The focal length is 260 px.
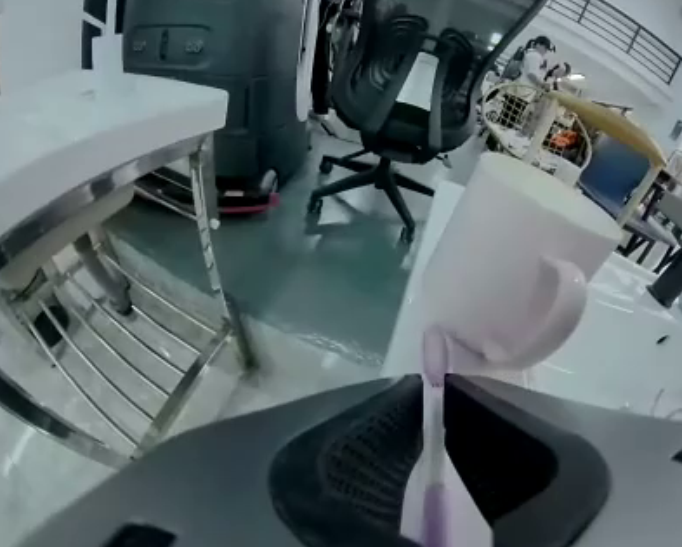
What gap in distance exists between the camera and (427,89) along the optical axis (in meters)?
0.623

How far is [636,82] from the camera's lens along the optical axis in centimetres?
213.5

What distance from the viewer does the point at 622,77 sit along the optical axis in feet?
7.439

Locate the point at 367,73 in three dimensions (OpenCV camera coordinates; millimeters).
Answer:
(40, -596, 669)

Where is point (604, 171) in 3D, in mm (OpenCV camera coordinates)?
(1240, -494, 778)

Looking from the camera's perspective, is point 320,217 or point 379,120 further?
point 320,217

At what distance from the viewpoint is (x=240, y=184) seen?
0.897 meters

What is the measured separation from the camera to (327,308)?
0.776 m

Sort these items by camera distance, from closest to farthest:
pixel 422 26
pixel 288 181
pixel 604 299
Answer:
pixel 604 299 → pixel 422 26 → pixel 288 181

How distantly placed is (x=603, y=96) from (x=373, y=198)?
263.85 inches

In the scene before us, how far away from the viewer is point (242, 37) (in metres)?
0.593

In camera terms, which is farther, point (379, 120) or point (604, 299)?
point (379, 120)

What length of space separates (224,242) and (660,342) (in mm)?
1078

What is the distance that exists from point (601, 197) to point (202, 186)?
1.456 metres

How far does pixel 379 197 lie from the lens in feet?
3.977

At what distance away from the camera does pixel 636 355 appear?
18.9 cm

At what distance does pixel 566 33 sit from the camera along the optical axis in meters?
2.468

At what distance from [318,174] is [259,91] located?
0.568 meters

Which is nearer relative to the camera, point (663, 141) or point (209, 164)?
point (209, 164)

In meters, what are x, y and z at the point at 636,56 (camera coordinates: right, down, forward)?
(5.342, -4.331, 1.878)

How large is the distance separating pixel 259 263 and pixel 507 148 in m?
0.926

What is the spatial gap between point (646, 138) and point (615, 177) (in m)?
0.833

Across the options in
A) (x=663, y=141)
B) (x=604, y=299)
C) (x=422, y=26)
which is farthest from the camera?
(x=663, y=141)
